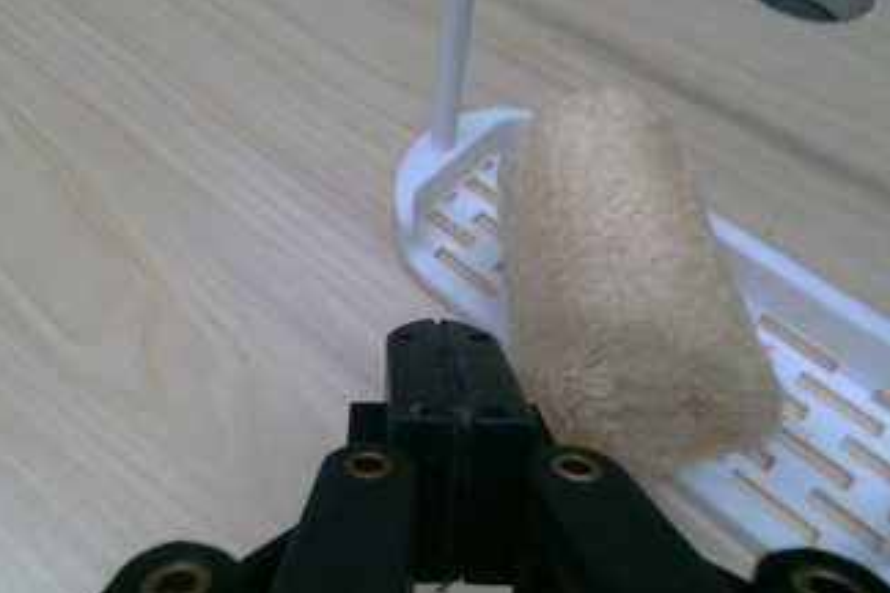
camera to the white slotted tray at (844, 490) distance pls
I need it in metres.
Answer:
The camera is 0.142 metres from the white slotted tray at (844, 490).
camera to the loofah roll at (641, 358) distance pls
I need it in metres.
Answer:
The camera is 0.117 metres from the loofah roll at (641, 358).
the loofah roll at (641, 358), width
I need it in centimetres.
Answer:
That'd be about 4.4 centimetres.
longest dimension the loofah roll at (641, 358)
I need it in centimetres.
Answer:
Around 8.6 centimetres long.
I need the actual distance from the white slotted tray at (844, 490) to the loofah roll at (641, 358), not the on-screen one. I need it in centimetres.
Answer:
Just about 7.3 centimetres.
